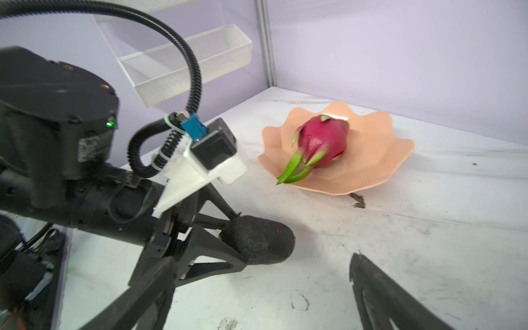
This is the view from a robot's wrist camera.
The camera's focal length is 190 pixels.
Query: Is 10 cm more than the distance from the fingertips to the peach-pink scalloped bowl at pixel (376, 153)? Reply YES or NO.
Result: NO
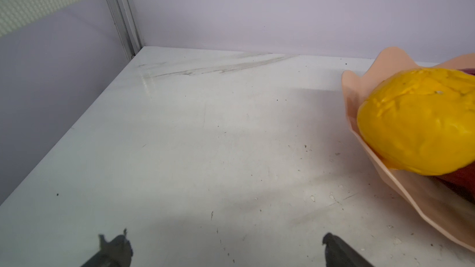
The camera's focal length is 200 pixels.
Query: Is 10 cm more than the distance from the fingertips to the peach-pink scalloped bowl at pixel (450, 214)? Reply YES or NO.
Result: NO
